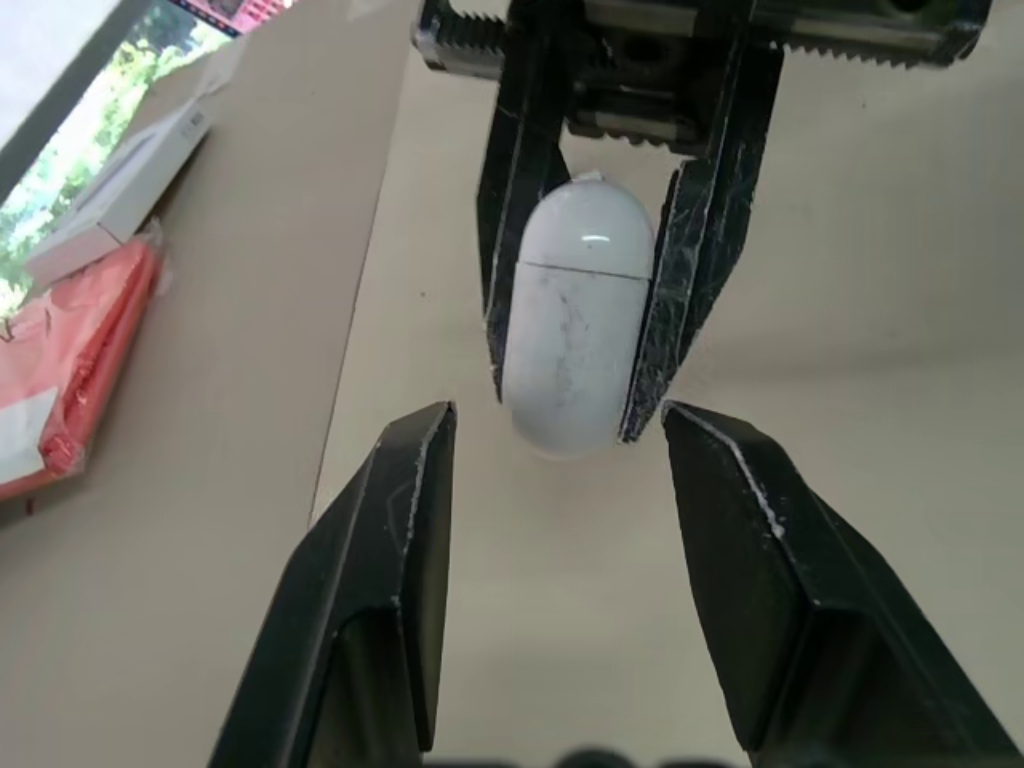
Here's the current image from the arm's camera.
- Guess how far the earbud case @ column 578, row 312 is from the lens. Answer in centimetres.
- Roughly 9.9 centimetres
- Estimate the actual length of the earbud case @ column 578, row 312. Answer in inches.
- Roughly 1.8 inches
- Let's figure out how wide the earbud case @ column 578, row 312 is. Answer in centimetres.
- Roughly 2.1 centimetres
